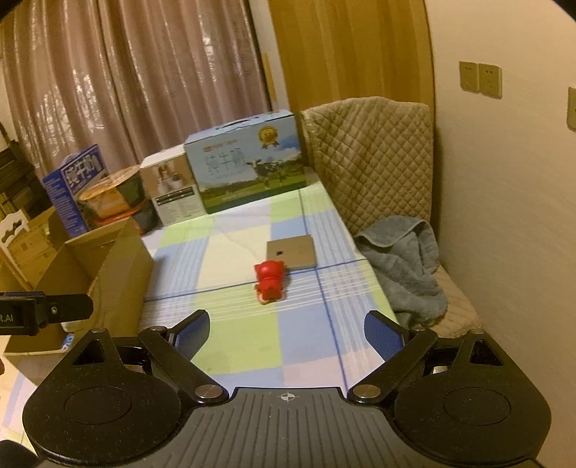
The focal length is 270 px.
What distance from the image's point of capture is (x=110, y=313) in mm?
348

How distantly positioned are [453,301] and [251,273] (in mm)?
613

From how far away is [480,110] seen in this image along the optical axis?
532 millimetres

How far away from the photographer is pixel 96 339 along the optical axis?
0.07 meters

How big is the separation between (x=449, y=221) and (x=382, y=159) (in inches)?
14.28

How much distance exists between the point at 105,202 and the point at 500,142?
1.05 m

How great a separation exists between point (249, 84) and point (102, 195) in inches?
45.98

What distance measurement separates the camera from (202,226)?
652 mm

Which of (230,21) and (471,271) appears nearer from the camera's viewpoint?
(471,271)

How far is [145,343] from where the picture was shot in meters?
0.08

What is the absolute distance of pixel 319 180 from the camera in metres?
0.73

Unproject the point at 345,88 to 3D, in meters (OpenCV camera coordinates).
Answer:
(0.171, -0.477, 0.682)

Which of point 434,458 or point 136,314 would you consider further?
point 136,314

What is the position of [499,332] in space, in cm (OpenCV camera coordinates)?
(68.0, 26.7, 63.6)

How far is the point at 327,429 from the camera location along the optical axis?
45 mm

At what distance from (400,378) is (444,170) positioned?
96.1 cm

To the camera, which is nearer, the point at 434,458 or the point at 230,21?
the point at 434,458

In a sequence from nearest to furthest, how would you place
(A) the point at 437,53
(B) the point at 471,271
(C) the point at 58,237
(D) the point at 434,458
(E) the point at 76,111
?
(D) the point at 434,458 → (A) the point at 437,53 → (B) the point at 471,271 → (C) the point at 58,237 → (E) the point at 76,111

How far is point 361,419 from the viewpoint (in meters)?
0.05

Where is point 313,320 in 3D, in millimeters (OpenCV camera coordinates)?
(38, 103, 382)

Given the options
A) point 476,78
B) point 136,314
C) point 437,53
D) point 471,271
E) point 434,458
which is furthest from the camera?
point 471,271

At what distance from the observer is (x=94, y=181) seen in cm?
66.5

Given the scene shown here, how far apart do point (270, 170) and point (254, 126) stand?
0.12m
